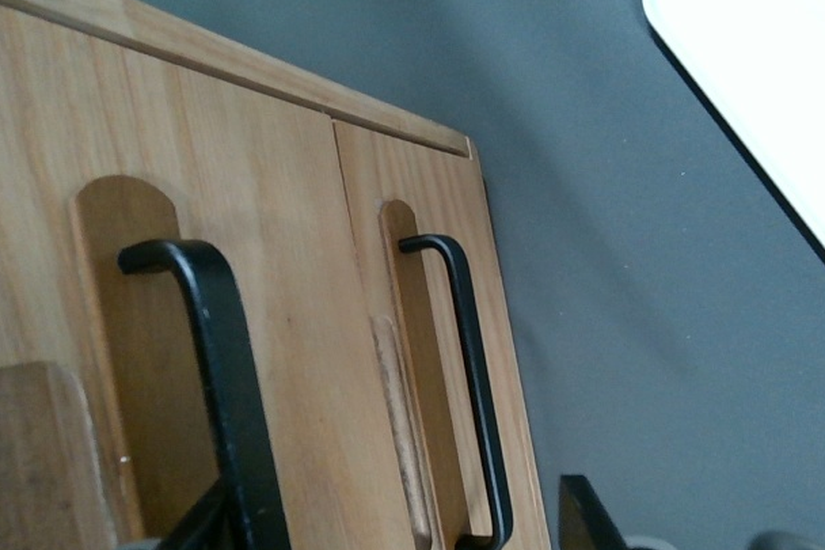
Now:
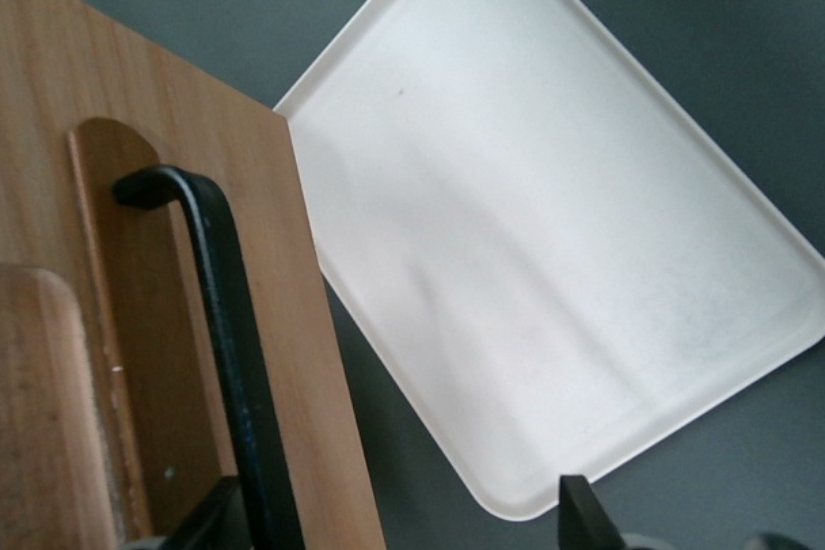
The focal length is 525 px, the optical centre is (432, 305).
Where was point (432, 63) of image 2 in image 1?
out of view
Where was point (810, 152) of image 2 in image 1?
out of view
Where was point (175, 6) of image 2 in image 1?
out of view
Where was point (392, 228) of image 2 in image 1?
out of view
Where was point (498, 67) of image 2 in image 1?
out of view
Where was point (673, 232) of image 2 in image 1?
out of view
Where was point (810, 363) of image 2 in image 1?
out of view
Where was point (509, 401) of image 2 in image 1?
out of view
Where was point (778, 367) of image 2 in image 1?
out of view
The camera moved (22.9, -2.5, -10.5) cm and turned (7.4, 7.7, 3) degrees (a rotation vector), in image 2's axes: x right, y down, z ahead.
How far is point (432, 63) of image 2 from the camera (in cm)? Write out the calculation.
Same point in image 1: out of view, so can't triangulate
Depth by eye ≈ 38.5 cm
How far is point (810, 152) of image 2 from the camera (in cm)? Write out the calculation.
Same point in image 1: out of view, so can't triangulate
Depth by eye ≈ 30.1 cm
